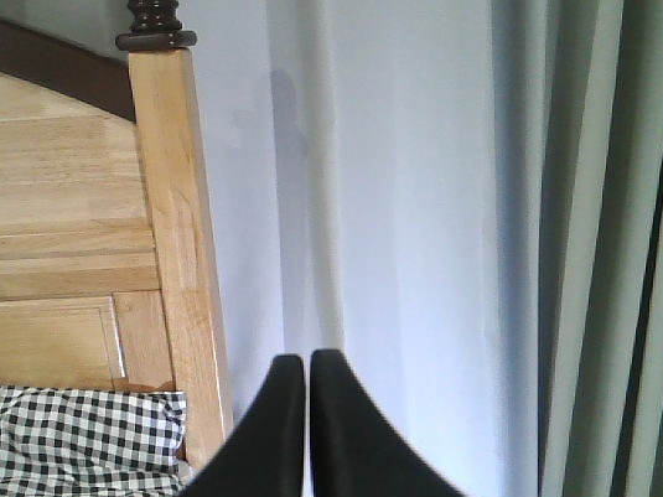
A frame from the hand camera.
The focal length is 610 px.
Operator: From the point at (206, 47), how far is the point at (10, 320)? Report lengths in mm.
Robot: 443 mm
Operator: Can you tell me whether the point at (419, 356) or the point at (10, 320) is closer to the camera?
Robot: the point at (10, 320)
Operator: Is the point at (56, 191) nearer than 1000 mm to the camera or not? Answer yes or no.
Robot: yes
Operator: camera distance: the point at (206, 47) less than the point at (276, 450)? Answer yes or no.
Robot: no
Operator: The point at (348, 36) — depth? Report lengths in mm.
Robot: 809 mm
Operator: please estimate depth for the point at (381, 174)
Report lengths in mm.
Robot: 859 mm
